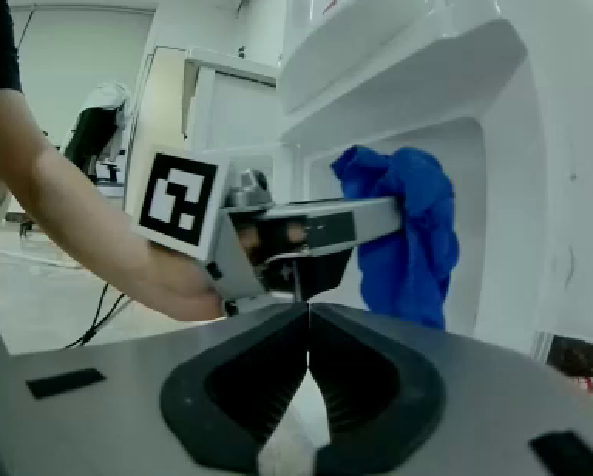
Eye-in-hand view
the spot at (203, 144) depth (inches): 27.2
the spot at (425, 144) camera range (inches): 6.5
d(the spot at (481, 65), the spot at (508, 306)) (inches): 5.5
